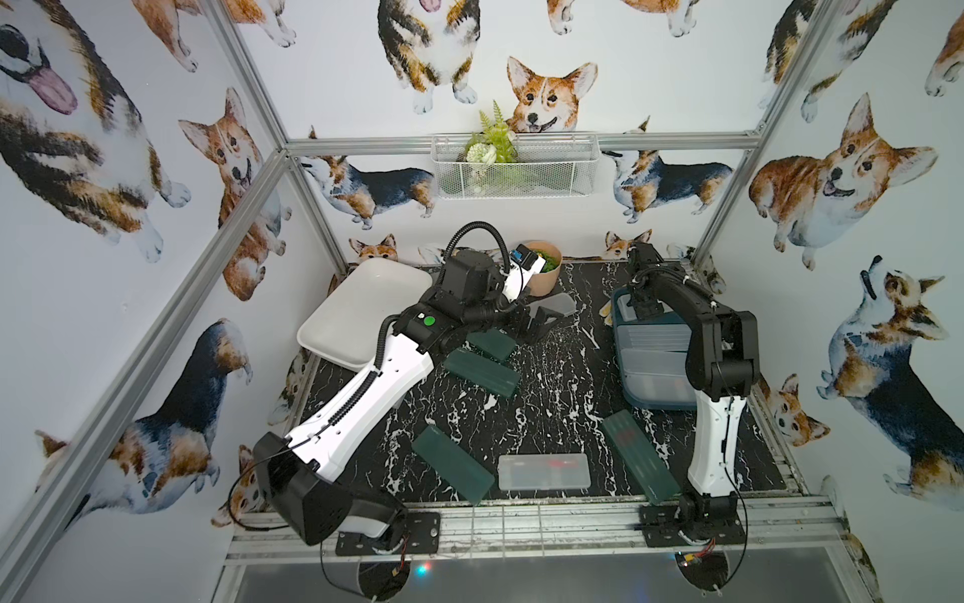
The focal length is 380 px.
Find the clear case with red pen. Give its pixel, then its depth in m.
(561, 471), 0.824 m
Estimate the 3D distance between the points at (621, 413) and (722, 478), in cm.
26.9
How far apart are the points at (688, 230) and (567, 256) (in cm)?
39.0
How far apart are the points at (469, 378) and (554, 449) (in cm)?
27.2
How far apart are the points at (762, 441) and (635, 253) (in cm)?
52.9
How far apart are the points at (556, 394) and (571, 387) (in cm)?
4.3
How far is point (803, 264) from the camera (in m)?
0.86
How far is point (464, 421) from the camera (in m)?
0.91
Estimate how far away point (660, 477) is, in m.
0.81
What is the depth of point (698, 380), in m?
0.61
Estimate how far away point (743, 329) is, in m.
0.59
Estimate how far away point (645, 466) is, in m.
0.83
